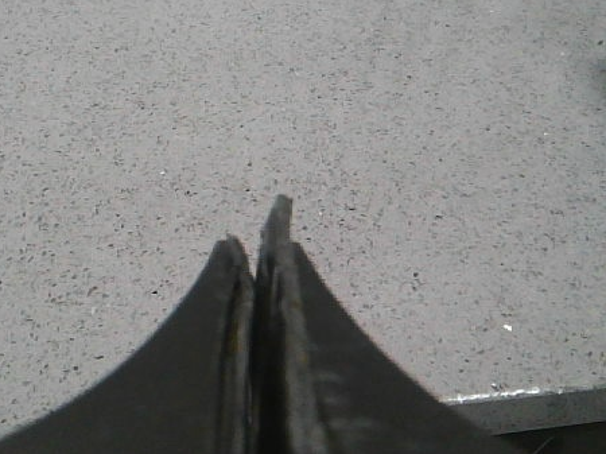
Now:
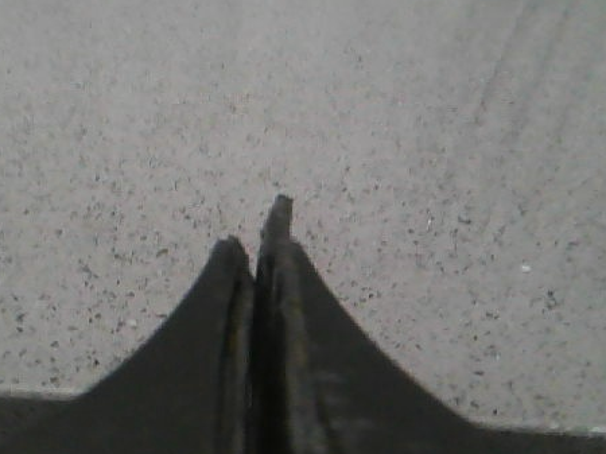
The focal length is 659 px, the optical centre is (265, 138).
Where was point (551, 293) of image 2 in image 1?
[417, 271]
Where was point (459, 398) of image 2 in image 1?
hidden
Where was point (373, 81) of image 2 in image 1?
[271, 47]
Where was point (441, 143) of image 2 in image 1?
[332, 118]
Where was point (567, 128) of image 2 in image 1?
[444, 80]
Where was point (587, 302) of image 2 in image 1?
[445, 276]
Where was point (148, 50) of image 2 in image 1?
[51, 38]
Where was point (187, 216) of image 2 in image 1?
[110, 242]
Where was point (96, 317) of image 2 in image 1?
[44, 364]
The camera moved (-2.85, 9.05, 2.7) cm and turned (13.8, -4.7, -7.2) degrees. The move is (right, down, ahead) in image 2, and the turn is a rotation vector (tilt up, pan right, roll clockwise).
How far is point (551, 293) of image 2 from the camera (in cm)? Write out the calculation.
In image 1: (417, 271)
Lens distortion: small
Corrected for the turn = (417, 271) rotated by (-13.8, 4.7, 7.2) degrees = (461, 478)
Disparity in y = 478 - 293 = 185 px
Pixels from centre = 478 - 138 = 340 px
Depth = (focal length * move down - pixels from centre * move ahead) / disparity = (659 * 9.05 - 340 * 2.7) / 185 = (5963.95 - 918) / 185 = 5045.95 / 185 = 27.3 cm
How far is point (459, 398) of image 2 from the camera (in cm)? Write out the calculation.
In image 1: hidden, so can't triangulate
Depth by eye ~ 22.2 cm
